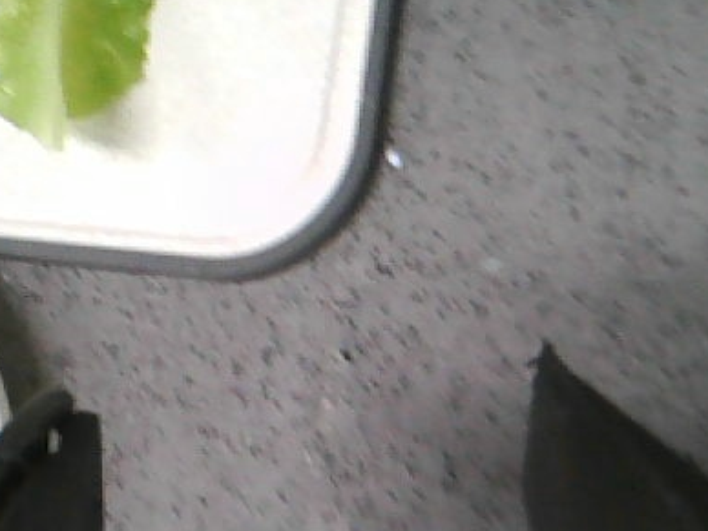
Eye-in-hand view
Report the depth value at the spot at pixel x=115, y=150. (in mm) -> 268 mm
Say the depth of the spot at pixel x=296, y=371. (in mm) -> 242 mm
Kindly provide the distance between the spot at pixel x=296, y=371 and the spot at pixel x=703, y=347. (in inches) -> 4 in
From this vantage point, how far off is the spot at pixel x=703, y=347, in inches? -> 9 in
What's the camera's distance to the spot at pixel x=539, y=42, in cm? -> 25 cm
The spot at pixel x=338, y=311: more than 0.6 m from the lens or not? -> no
